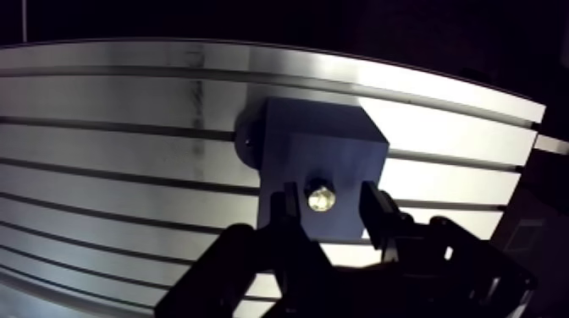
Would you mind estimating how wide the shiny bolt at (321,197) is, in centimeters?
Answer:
roughly 1.6 centimeters
